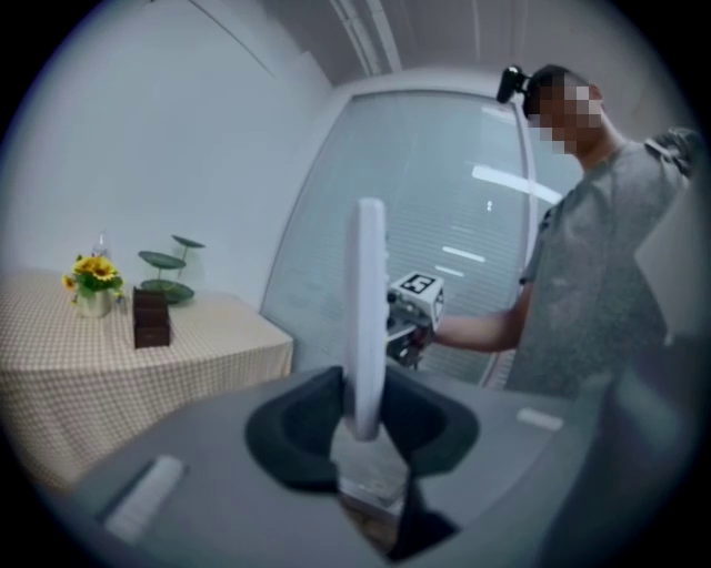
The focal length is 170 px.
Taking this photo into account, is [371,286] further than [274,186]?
No

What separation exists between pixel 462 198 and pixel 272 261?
0.943 m

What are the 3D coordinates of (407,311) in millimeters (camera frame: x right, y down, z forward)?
(79, 44, 257)

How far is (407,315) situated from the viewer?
25.2 centimetres

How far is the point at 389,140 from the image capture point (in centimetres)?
69.2

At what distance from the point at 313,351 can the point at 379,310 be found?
2.388ft

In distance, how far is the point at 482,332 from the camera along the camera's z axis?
29.4 centimetres

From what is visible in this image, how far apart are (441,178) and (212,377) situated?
1098mm

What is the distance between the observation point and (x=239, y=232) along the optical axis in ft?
2.774

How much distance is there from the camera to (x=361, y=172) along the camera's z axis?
0.724m

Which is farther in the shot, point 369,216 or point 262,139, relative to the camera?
point 262,139

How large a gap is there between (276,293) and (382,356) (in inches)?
33.79

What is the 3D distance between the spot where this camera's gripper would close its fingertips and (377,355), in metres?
0.033

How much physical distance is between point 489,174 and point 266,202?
1.180m

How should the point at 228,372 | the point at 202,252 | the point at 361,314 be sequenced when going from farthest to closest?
the point at 202,252 > the point at 228,372 > the point at 361,314

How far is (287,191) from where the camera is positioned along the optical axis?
0.863 metres

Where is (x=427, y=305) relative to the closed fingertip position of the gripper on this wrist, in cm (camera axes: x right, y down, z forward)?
(9.7, -2.0, 12.9)

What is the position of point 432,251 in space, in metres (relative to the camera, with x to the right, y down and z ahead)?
(0.280, -0.120, 0.585)

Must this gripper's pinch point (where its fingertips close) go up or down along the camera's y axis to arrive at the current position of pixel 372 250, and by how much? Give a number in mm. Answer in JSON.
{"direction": "up", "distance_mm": 70}

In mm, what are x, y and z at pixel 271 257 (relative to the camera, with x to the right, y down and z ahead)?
(-465, -139, 845)

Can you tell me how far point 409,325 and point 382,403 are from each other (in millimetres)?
166

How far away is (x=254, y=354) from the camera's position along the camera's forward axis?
516 mm

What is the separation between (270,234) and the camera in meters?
0.867

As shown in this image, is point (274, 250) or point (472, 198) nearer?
point (472, 198)

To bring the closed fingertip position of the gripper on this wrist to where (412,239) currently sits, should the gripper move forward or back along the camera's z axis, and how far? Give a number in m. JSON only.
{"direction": "forward", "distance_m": 0.505}

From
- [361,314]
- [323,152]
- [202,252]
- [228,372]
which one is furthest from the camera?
[323,152]

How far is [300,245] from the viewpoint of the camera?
0.796 meters
